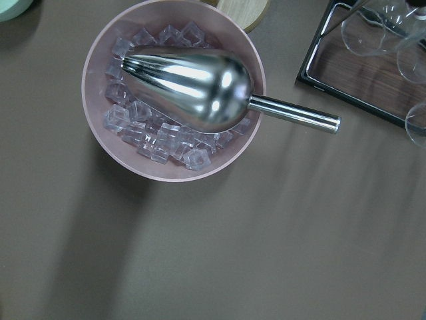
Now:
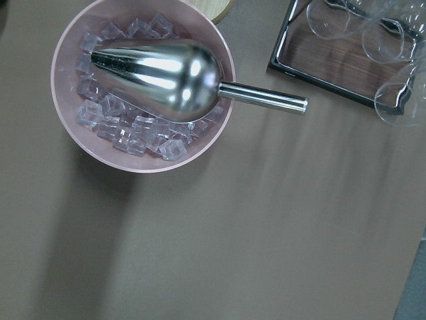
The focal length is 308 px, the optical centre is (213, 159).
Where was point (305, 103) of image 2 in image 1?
[338, 121]
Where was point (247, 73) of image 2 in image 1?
[275, 85]
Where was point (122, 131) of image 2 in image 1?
[147, 137]
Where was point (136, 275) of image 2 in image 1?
[149, 281]
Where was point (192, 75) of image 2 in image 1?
[223, 86]
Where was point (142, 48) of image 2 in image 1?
[174, 56]
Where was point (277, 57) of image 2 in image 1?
[306, 70]
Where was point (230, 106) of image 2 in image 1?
[259, 119]
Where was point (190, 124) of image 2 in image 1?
[216, 135]
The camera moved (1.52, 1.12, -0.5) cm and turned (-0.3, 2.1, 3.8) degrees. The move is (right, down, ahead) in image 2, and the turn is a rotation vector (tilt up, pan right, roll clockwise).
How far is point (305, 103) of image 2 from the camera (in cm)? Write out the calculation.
In image 1: (338, 121)
Lens distortion: small
With the camera's turn undone = (338, 121) rotated by (0.3, -2.1, -3.8) degrees = (322, 112)
Shift in x = 322 - 305 = 17 px
Pixels from centre = 322 - 213 = 109 px
Depth = (focal length * move right - pixels from centre * move ahead) / shift = (308 * 1.52 - 109 * (-0.5)) / 17 = (468.16 - (-54.5)) / 17 = 522.66 / 17 = 30.7 cm
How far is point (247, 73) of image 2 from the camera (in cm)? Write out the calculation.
In image 1: (275, 85)
Lens distortion: small
With the camera's turn undone = (275, 85) rotated by (0.3, -2.1, -3.8) degrees = (258, 80)
Shift in x = 258 - 247 = 11 px
Pixels from centre = 258 - 213 = 45 px
Depth = (focal length * move right - pixels from centre * move ahead) / shift = (308 * 1.52 - 45 * (-0.5)) / 11 = (468.16 - (-22.5)) / 11 = 490.66 / 11 = 44.6 cm
